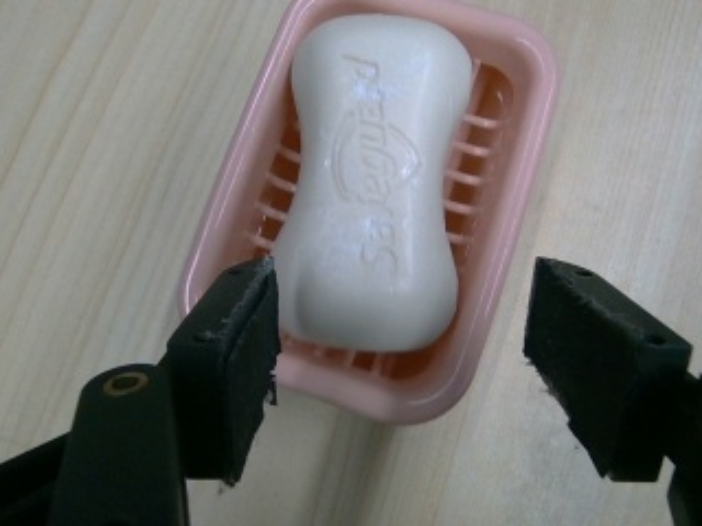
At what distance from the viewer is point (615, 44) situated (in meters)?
0.168

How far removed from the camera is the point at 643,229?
0.159 metres

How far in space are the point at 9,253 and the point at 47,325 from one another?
0.030m

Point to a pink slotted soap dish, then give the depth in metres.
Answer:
(510,231), 0.129 metres

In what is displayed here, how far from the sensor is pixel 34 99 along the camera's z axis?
180mm

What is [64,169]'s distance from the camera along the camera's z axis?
0.175m

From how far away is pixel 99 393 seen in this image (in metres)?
0.064

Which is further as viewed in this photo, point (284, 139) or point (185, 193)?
point (185, 193)

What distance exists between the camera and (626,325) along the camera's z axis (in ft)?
0.233

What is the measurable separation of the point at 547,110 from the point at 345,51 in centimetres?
6.0

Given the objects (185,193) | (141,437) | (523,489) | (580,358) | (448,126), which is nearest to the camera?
(141,437)

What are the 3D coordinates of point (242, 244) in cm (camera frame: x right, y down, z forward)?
(-3.3, -0.6, 14.5)

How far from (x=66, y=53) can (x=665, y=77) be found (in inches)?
8.68

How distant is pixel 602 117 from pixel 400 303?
0.360 feet

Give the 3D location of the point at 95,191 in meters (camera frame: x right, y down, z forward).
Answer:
(-0.092, -0.026, 0.173)

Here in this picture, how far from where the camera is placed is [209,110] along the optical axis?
0.573 ft

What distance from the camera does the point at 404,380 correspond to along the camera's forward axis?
0.426ft

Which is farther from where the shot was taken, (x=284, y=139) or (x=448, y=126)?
(x=284, y=139)
